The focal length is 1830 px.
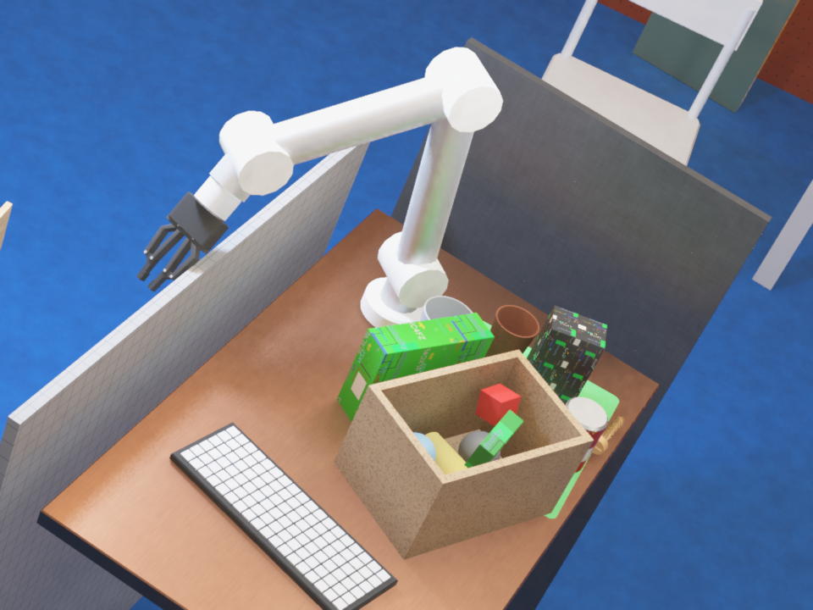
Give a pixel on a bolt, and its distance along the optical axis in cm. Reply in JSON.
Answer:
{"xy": [607, 435], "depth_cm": 303.1}

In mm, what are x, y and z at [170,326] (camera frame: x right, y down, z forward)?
(-364, 33, 2819)

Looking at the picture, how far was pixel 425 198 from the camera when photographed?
9.519ft

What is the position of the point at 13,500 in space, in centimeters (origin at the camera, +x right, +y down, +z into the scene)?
(-56.2, 27.9, 261.0)

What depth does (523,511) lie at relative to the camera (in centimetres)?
281.4

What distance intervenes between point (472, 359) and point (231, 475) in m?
0.459

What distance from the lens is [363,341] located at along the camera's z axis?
2821mm

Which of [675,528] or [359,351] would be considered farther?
[675,528]

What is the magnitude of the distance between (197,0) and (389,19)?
637mm

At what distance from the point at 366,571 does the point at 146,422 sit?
40.2 centimetres

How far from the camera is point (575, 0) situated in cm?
621.9

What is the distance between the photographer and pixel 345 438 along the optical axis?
108.65 inches

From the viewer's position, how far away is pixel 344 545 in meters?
2.656

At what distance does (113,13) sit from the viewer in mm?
5215

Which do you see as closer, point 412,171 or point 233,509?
point 233,509

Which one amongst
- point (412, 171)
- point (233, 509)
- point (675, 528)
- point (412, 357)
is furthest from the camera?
point (675, 528)

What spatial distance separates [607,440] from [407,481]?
0.500 m

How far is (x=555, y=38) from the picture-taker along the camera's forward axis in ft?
19.613

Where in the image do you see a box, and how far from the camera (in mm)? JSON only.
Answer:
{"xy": [494, 440], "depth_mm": 2744}
